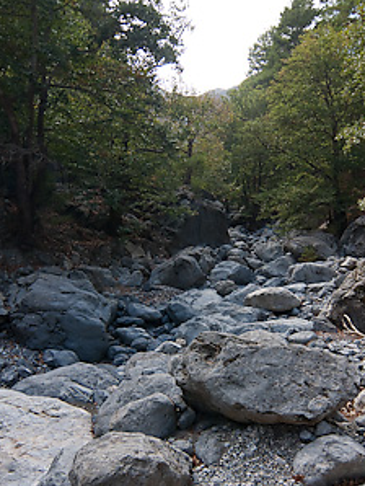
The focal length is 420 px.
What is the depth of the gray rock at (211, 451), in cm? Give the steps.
Edges: (208, 431), (208, 466)
Actual size ~ 28.3 cm
Size in the image = 466 - 431 = 35 px
Distance from the camera = focal length * actual size / size in the image = 420 * 28.3 / 35 = 339.6 cm
